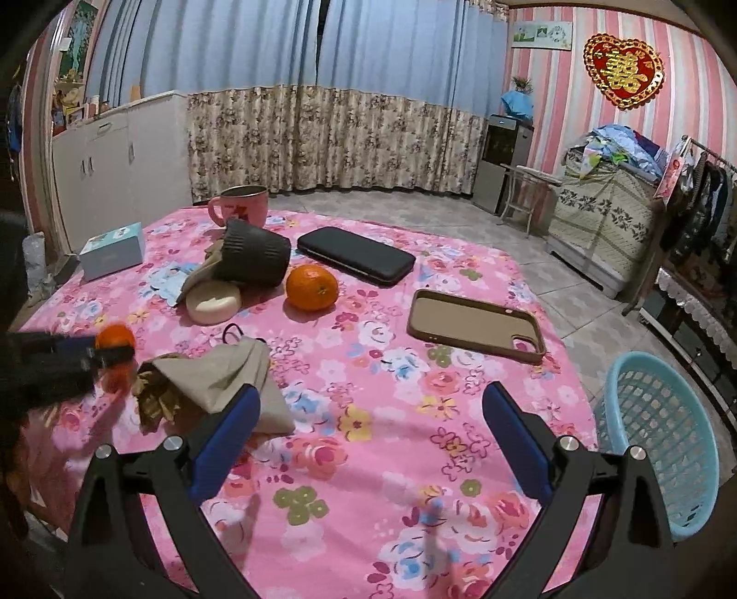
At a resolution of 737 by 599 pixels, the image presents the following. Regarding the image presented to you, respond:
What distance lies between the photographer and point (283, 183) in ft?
7.09

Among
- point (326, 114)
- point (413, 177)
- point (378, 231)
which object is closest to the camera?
point (378, 231)

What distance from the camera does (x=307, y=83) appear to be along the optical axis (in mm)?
1692

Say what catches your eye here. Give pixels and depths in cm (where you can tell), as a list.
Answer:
- black case (357, 256): 35.3 cm
- tipped dark cup (254, 254): 25.7 cm
- beige cloth (221, 383): 14.3 cm
- light blue basket (663, 443)
- round cream lid (214, 302): 24.5 cm
- tissue box (113, 251)

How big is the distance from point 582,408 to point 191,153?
245.1 centimetres

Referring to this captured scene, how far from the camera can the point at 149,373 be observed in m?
0.14

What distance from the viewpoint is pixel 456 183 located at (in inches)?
107.30

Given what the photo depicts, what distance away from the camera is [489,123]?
227.3 cm

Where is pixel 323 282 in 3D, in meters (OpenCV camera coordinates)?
(-0.043, -0.019, 0.265)

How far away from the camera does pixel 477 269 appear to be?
15.17 inches

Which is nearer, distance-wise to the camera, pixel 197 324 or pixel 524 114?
pixel 197 324

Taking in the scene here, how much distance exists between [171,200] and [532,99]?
128.37 inches

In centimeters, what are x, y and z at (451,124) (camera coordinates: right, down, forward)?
(80.3, -175.6, 232.0)

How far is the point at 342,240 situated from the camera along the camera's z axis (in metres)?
0.39

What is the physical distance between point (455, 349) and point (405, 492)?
5.71 inches

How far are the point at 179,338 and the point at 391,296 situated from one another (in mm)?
225

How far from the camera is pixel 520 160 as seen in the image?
223.7cm

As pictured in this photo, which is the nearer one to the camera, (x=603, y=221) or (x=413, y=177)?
(x=603, y=221)
